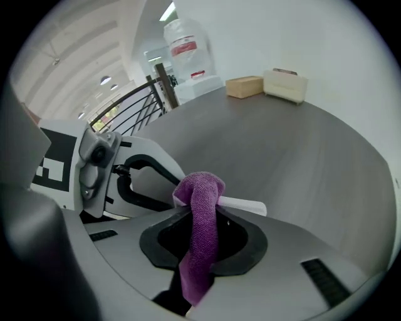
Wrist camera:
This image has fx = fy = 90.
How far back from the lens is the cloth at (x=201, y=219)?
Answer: Around 7.8 cm.
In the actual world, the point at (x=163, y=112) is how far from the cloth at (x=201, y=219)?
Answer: It's about 262.3 cm.
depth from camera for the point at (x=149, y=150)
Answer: About 10.6 cm from the camera.
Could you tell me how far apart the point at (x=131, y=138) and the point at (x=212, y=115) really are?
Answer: ~31.6 cm
